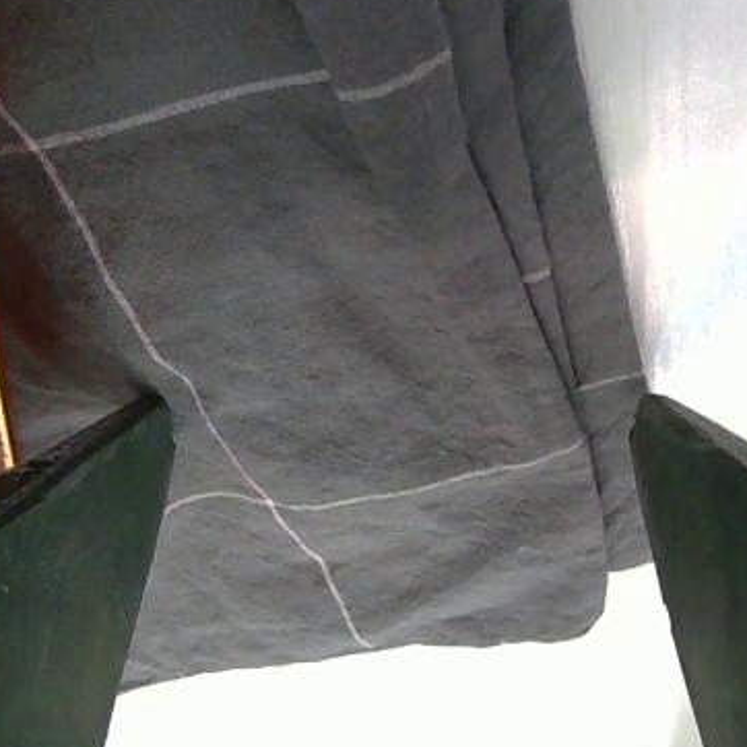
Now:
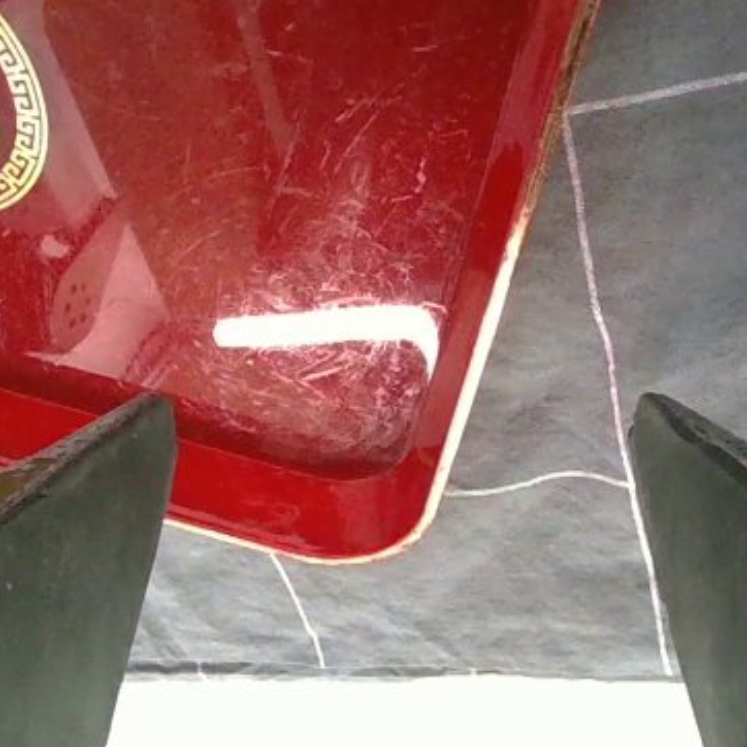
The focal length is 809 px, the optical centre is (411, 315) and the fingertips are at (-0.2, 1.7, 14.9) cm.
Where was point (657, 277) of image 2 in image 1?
[208, 316]
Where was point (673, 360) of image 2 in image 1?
[262, 388]
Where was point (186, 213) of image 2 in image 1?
out of view
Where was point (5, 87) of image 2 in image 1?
out of view
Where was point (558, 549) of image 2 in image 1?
[224, 563]
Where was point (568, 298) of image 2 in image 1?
[121, 347]
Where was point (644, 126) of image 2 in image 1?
[134, 159]
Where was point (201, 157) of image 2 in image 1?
out of view
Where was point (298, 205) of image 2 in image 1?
out of view
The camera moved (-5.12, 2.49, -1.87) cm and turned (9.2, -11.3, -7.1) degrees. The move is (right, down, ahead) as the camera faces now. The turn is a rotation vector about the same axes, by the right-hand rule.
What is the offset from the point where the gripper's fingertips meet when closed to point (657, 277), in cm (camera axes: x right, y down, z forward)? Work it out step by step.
Match in image 1: (208, 316)
Lens distortion: small
Without the rotation = (208, 316) rotated by (-9.2, 11.3, 7.1) degrees = (364, 430)
Parallax in x = 364 − 657 = -293 px
Pixels from centre = 364 − 411 = -47 px
Depth = (focal length × move right − pixels from centre × move ahead) ÷ parallax = (809 × (-5.12) − (-47) × (-1.87)) ÷ (-293) = (-4142.08 − 87.89) ÷ (-293) = -4229.97 ÷ (-293) = 14.4 cm
Right of the camera = (x − centre x) × depth ÷ focal length = (657 − 411) × 14.4 ÷ 809 = 4.4 cm
Down from the camera = (y − centre y) × depth ÷ focal length = (277 − 315) × 14.4 ÷ 809 = -0.7 cm
Offset = (right, down, depth) − fingertips = (4.4, -0.7, 14.4) − (-0.2, 1.7, 14.9) = (4.6, -2.4, -0.5) cm
Is that point where the fingertips would close? no
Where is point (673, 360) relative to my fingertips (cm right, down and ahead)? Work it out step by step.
Match in image 1: (262, 388)
Lens distortion: small
Without the rotation = (262, 388) rotated by (-9.2, 11.3, 7.1) degrees = (405, 510)
Parallax in x = 405 − 673 = -268 px
Pixels from centre = 405 − 411 = -6 px
Depth = (focal length × move right − pixels from centre × move ahead) ÷ parallax = (809 × (-5.12) − (-6) × (-1.87)) ÷ (-268) = (-4142.08 − 11.22) ÷ (-268) = -4153.3 ÷ (-268) = 15.5 cm
Right of the camera = (x − centre x) × depth ÷ focal length = (673 − 411) × 15.5 ÷ 809 = 5.0 cm
Down from the camera = (y − centre y) × depth ÷ focal length = (360 − 315) × 15.5 ÷ 809 = 0.9 cm
Offset = (right, down, depth) − fingertips = (5.0, 0.9, 15.5) − (-0.2, 1.7, 14.9) = (5.2, -0.8, 0.6) cm
Is that point where the fingertips would close? no
